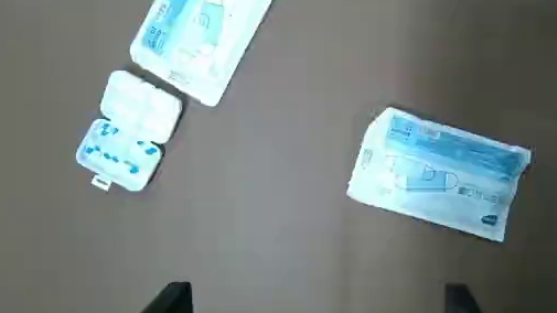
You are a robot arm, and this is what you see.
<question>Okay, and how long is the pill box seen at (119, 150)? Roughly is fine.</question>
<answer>About 7 inches</answer>
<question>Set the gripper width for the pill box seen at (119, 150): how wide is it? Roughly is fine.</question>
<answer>About 4 inches</answer>
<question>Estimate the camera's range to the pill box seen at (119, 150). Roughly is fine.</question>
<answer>About 25 inches</answer>
